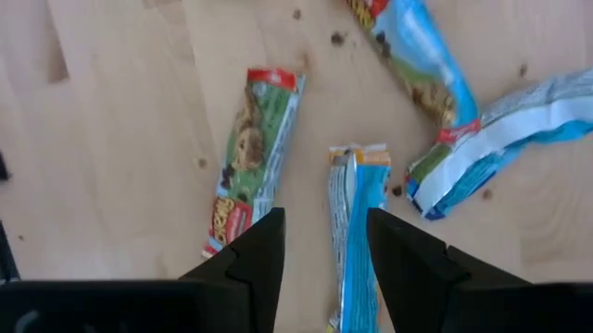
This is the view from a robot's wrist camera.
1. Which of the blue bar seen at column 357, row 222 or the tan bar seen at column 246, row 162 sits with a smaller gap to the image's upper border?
the tan bar
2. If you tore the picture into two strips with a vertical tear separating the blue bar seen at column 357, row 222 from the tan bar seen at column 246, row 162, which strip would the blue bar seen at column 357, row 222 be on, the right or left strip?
right
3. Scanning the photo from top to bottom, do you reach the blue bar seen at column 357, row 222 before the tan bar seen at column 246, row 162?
no
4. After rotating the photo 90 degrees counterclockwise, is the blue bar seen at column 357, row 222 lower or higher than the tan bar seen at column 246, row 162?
higher
